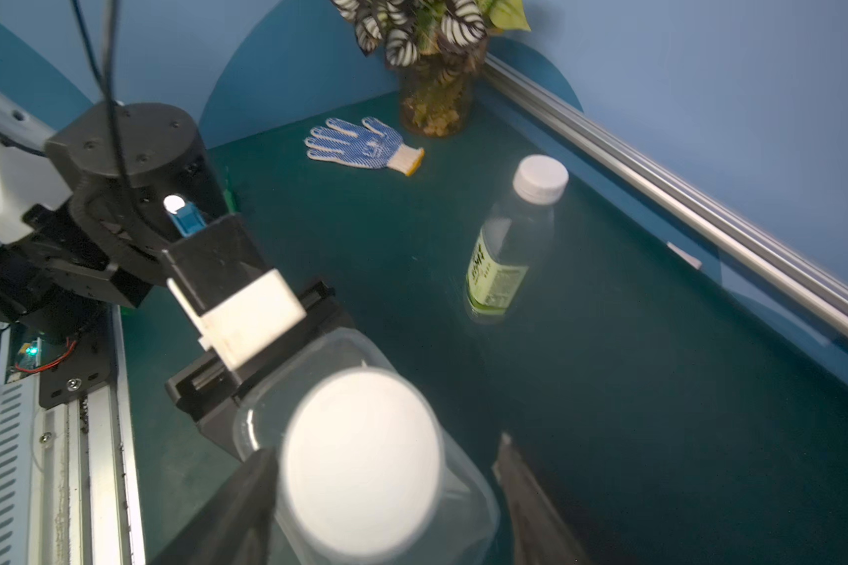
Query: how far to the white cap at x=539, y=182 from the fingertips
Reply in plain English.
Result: The gap from the gripper tips to the white cap at x=539, y=182 is around 25.4 centimetres.
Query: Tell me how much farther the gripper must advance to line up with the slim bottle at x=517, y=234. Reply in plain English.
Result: The axial distance from the jaws to the slim bottle at x=517, y=234 is 23.4 centimetres.
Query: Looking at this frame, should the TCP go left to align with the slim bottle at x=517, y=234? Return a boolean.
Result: false
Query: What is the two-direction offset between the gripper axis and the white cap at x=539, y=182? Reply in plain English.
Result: The sideways and vertical offset from the gripper's axis to the white cap at x=539, y=182 is 12.2 centimetres to the right and 3.1 centimetres up.
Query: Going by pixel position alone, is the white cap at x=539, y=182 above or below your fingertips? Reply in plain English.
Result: The white cap at x=539, y=182 appears above the fingertips in the camera image.
